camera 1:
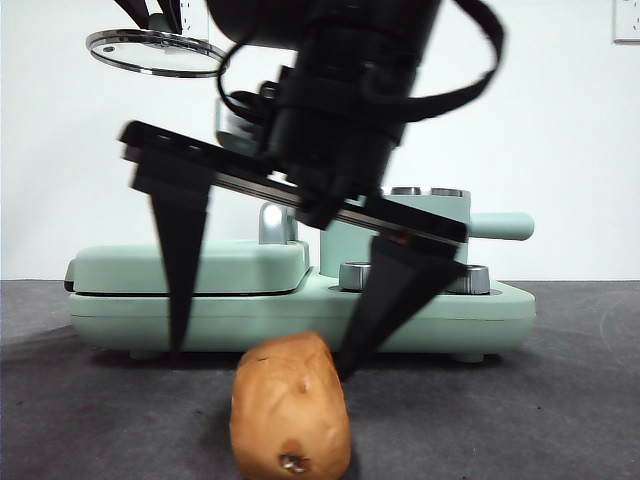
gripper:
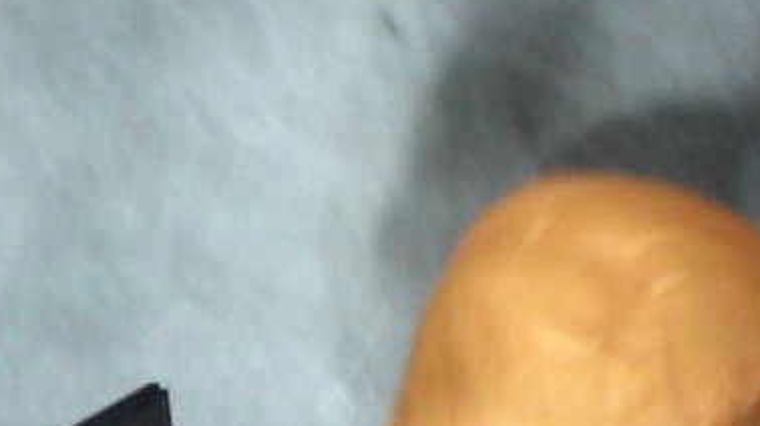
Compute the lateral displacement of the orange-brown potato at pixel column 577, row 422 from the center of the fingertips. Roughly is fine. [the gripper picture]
right by 11 millimeters

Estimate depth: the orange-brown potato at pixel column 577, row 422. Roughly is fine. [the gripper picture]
roughly 109 millimeters

